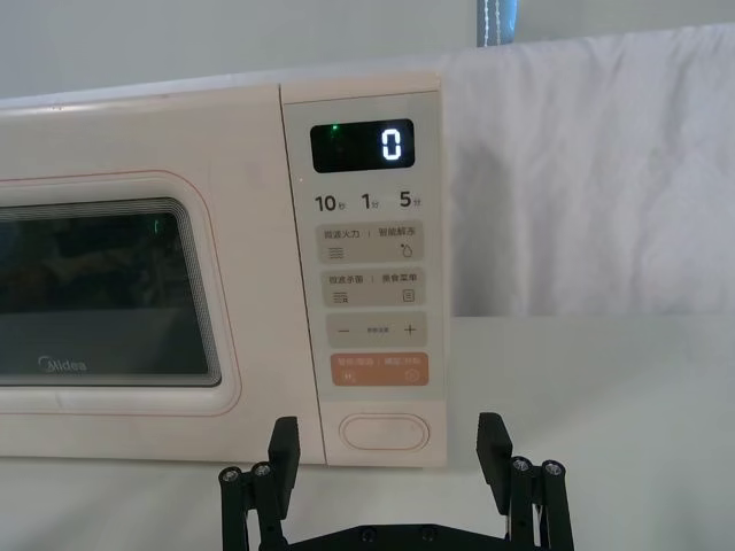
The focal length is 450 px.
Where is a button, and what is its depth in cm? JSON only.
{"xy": [363, 431], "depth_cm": 28.9}
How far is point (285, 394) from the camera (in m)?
0.286
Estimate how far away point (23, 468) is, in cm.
33.5
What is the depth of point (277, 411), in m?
0.291
